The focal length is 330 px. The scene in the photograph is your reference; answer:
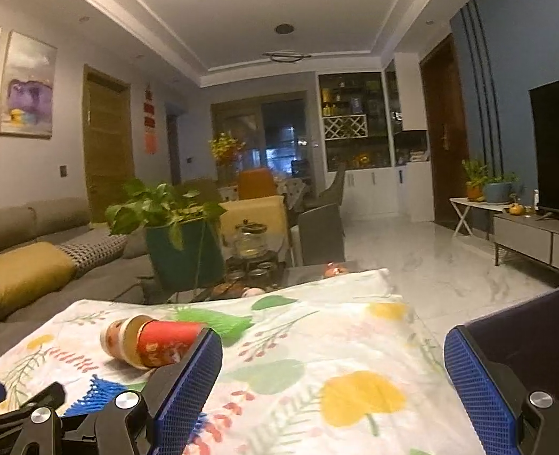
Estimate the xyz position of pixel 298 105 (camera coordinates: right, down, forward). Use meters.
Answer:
(0.239, -1.874, 4.835)

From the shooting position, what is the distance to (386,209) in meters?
4.707

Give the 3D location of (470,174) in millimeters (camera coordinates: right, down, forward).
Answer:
(1643, -495, 2507)

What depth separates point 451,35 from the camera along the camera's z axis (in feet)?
9.201

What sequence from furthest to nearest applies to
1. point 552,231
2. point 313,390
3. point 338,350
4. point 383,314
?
point 552,231 → point 383,314 → point 338,350 → point 313,390

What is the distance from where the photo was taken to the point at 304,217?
83.60 inches

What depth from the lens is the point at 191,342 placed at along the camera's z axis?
1.119ft

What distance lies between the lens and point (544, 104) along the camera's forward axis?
1450 mm

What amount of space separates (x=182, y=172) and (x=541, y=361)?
5.324 meters

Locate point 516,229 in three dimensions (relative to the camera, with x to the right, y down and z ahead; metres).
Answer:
(1.457, -0.009, 1.672)

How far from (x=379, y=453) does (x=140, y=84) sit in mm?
4286

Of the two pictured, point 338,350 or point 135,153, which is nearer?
point 338,350

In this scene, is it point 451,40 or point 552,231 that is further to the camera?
point 451,40

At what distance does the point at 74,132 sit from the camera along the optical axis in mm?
2370

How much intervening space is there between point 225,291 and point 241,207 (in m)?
1.470

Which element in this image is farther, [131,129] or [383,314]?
[131,129]

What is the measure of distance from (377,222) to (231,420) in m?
4.493

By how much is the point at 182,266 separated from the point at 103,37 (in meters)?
3.051

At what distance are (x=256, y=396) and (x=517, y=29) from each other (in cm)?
280.7

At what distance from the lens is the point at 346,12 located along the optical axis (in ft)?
10.183

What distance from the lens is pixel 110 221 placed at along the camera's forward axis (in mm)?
637

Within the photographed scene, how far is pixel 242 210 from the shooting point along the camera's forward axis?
2.228 m

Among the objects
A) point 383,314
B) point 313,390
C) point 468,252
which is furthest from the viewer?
point 468,252
